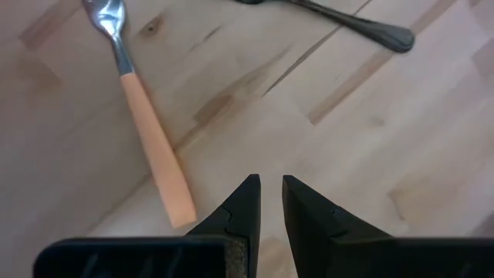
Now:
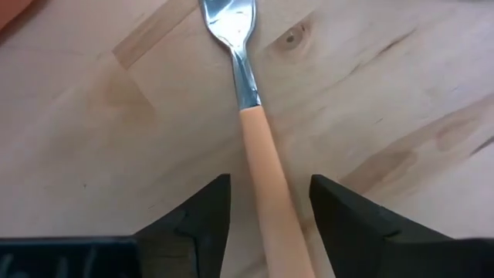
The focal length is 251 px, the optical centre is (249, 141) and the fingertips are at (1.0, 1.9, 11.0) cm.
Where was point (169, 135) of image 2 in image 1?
[74, 96]
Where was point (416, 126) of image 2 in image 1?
[233, 80]
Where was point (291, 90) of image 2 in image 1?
[154, 62]
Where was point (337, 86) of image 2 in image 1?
[183, 58]
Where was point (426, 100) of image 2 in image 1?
[236, 65]
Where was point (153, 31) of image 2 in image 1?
[49, 22]
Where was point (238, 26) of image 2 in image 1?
[114, 20]
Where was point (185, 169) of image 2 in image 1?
[89, 118]
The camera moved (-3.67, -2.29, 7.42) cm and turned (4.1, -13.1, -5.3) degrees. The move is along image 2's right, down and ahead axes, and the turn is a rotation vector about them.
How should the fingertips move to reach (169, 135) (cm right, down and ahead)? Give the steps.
Match in image 1: (74, 96)
Lens distortion: small
With the camera's turn undone = (74, 96) rotated by (-4.1, 13.1, 5.3) degrees = (153, 107)
Disparity in y = 107 − 135 = -28 px
Pixels from centre = 107 − 141 = -34 px
Depth = (focal length × move down − pixels from centre × move ahead) ÷ disparity = (251 × (-2.29) − (-34) × 7.42) ÷ (-28) = (-574.79 − (-252.28)) ÷ (-28) = -322.51 ÷ (-28) = 11.5 cm
Right of the camera = (x − centre x) × depth ÷ focal length = (169 − 249) × 11.5 ÷ 251 = -3.7 cm
Down from the camera = (y − centre y) × depth ÷ focal length = (135 − 141) × 11.5 ÷ 251 = -0.3 cm
From the fingertips = (right, down, depth) − fingertips = (-3.7, -0.3, 11.5) − (1.0, 1.9, 11.0) = (-4.7, -2.2, 0.5) cm
Between the fingers? no
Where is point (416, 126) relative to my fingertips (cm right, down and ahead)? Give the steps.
Match in image 1: (233, 80)
Lens distortion: small
With the camera's turn undone = (233, 80) rotated by (-4.1, 13.1, 5.3) degrees = (295, 100)
Disparity in x = 295 − 416 = -121 px
Pixels from centre = 295 − 249 = 46 px
Depth = (focal length × move right − pixels from centre × move ahead) ÷ disparity = (251 × (-3.67) − 46 × 7.42) ÷ (-121) = (-921.17 − 341.32) ÷ (-121) = -1262.49 ÷ (-121) = 10.4 cm
Right of the camera = (x − centre x) × depth ÷ focal length = (416 − 249) × 10.4 ÷ 251 = 6.9 cm
Down from the camera = (y − centre y) × depth ÷ focal length = (126 − 141) × 10.4 ÷ 251 = -0.6 cm
From the fingertips = (right, down, depth) − fingertips = (6.9, -0.6, 10.4) − (1.0, 1.9, 11.0) = (5.9, -2.5, -0.6) cm
Between the fingers? no
